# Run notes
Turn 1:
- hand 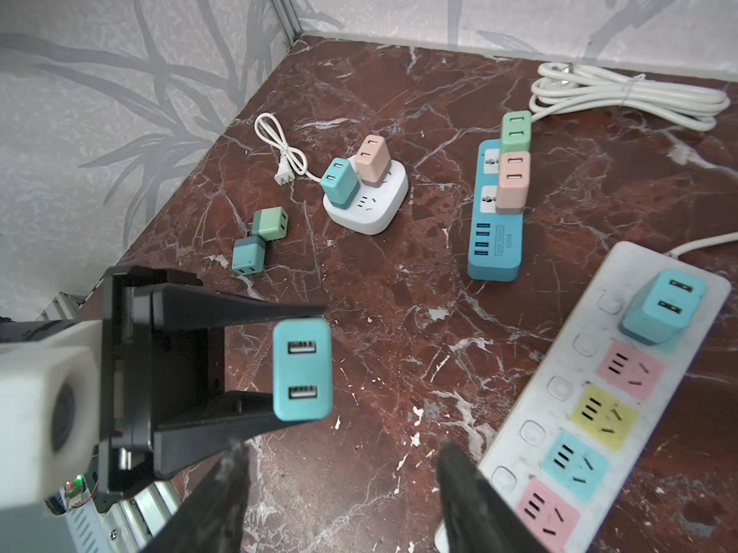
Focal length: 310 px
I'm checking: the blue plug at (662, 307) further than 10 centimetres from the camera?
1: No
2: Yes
2
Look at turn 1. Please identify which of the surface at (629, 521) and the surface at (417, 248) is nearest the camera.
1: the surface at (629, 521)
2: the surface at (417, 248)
1
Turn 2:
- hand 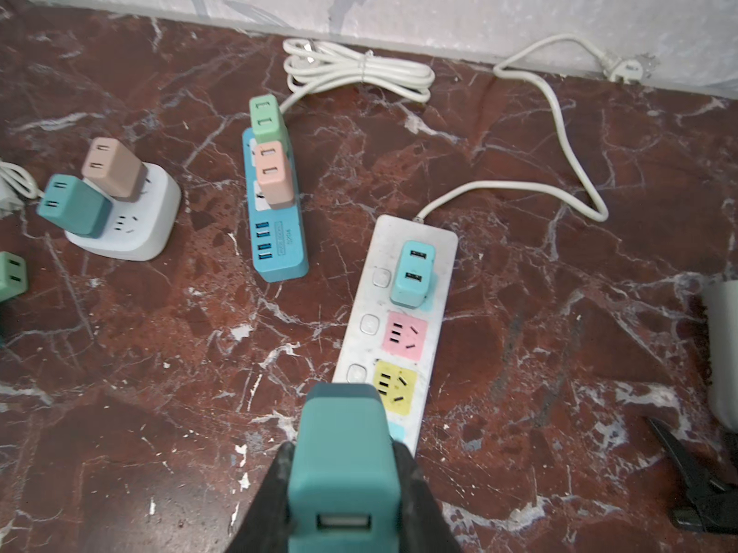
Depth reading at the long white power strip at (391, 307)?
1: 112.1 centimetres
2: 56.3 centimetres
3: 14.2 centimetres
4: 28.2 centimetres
4
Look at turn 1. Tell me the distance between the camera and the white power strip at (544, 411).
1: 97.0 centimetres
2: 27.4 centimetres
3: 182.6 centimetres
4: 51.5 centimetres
2
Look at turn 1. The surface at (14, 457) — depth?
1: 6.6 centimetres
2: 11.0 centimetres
1
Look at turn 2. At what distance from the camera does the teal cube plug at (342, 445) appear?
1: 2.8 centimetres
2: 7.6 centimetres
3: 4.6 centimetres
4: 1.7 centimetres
2
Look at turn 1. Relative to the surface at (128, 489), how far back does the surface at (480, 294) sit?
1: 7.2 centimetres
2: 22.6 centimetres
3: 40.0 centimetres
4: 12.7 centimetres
2
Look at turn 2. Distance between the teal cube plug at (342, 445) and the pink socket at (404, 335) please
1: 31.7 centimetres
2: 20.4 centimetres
2
